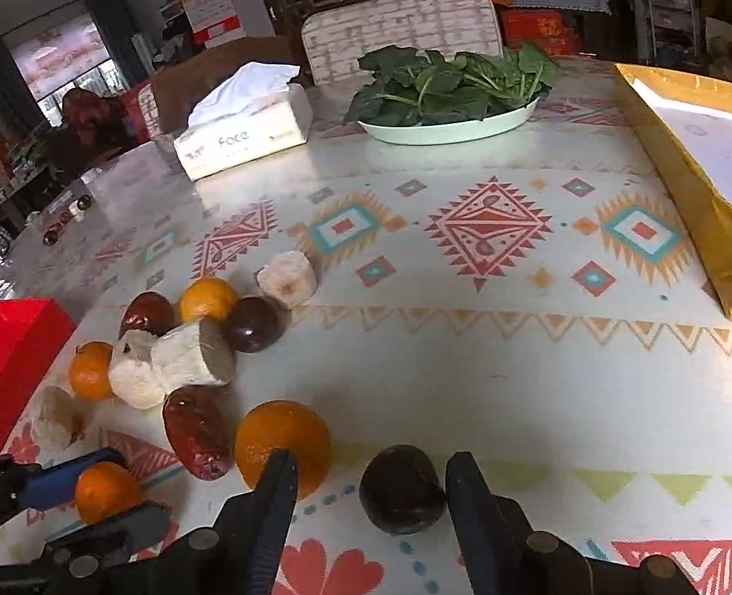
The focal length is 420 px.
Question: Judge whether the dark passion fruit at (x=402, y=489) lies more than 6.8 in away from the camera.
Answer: No.

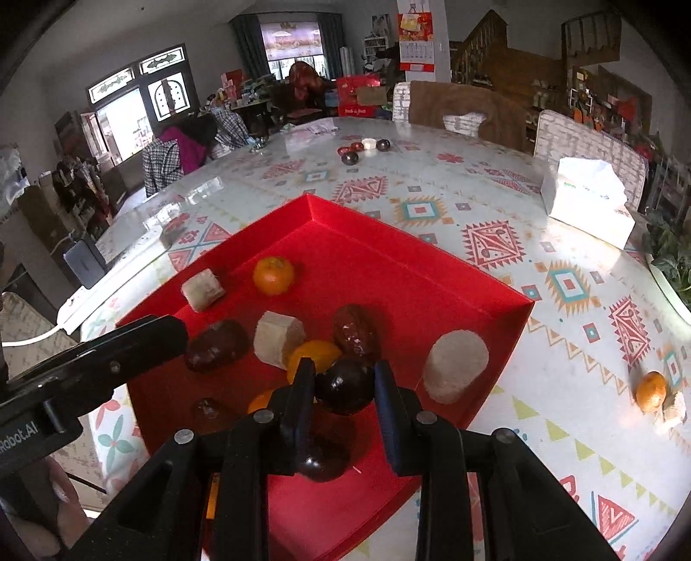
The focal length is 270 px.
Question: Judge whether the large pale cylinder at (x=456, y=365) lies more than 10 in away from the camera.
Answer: No.

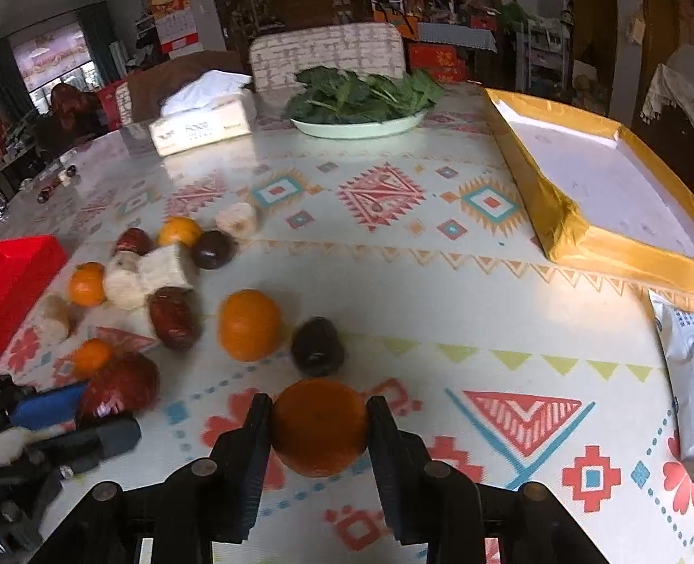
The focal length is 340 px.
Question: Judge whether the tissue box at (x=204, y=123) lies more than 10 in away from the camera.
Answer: Yes.

